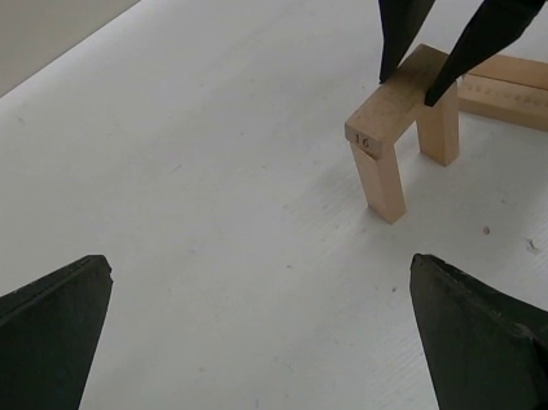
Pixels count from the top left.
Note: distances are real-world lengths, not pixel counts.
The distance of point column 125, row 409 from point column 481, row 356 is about 29.3 centimeters.
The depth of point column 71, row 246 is 42.7 centimeters.
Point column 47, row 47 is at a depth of 58.1 centimeters.
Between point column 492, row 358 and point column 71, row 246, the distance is 39.6 centimeters.
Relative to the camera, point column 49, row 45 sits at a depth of 58.2 centimeters.
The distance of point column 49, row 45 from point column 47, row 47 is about 0.3 centimeters.
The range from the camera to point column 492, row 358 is 9.2 centimeters.
